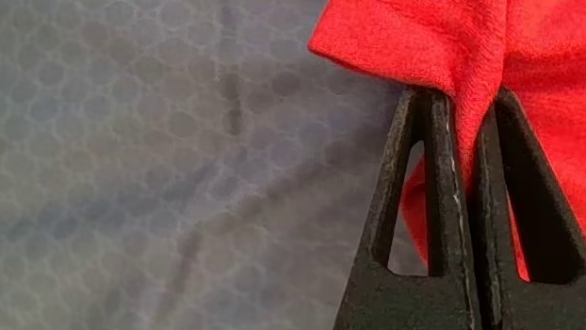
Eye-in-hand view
front-most of point (402, 41), point (162, 181): point (402, 41)
further back: point (115, 241) or point (519, 168): point (115, 241)
point (375, 82) depth: 14.3 cm
point (133, 124) distance to camera: 14.7 cm
range to point (391, 109): 14.3 cm
